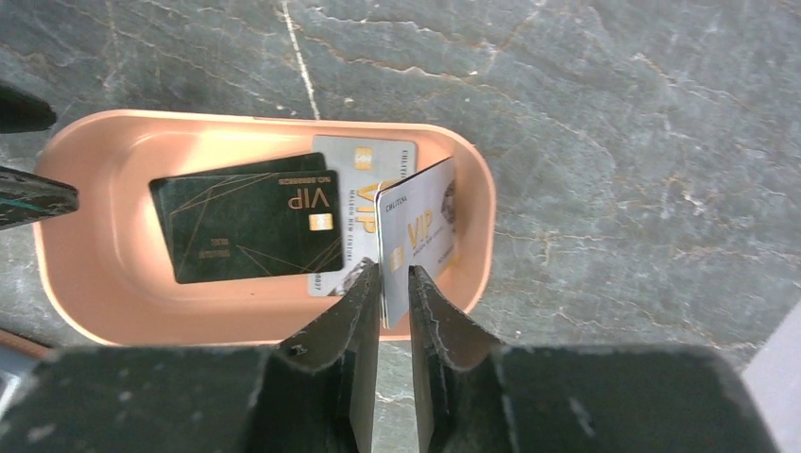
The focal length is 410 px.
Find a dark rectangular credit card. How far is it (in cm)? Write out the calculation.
Position in the image: (254, 228)
Edges: (168, 231), (339, 218)
Size in pixels = √((339 - 168)² + (231 - 218)²) = 171 px
Real size ≈ 8.4 cm
Distance = focal length × real size / size in pixels = 410 × 8.4 / 171 = 20.1 cm
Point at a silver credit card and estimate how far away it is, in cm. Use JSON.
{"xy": [371, 160], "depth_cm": 20.8}
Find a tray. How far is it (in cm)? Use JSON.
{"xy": [118, 297], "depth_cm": 19.0}
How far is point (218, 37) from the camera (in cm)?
19.3
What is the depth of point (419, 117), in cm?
21.9
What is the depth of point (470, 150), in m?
0.192
